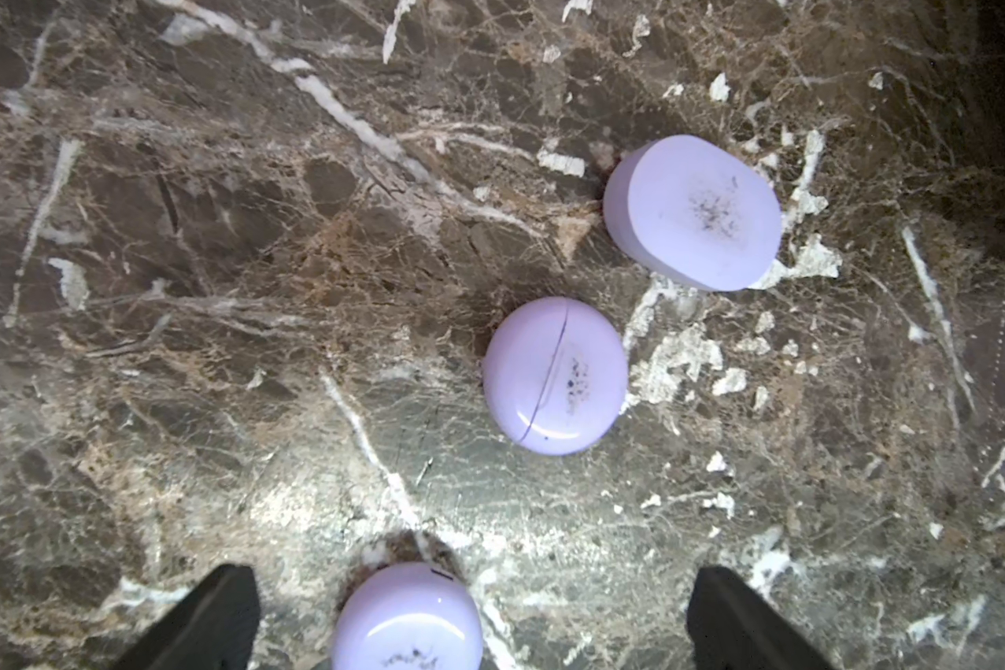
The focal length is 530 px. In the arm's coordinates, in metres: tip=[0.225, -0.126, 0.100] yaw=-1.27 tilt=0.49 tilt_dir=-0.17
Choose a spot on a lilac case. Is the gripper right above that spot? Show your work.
Lilac case: pixel (554, 362)
Where the gripper would land: (411, 440)
Offset right in the image ≈ 0.043 m
Offset up in the image ≈ 0.027 m
Image right, in the arm's axes = (cos(yaw), sin(yaw)) = (cos(-1.27), sin(-1.27)) = (0.296, -0.955)
Image up, in the arm's axes = (-sin(yaw), cos(yaw)) = (0.955, 0.296)
Move = offset right × image right + offset up × image up = 0.043 × (0.296, -0.955) + 0.027 × (0.955, 0.296) = (0.039, -0.033) m
New position = tip + move = (0.225, -0.126) + (0.039, -0.033) = (0.264, -0.159) m
Length of the move = √(0.039² + (-0.033)²) = 0.051 m
Lined up (within 0.02 m)? 0.051 ≥ 0.02, so no
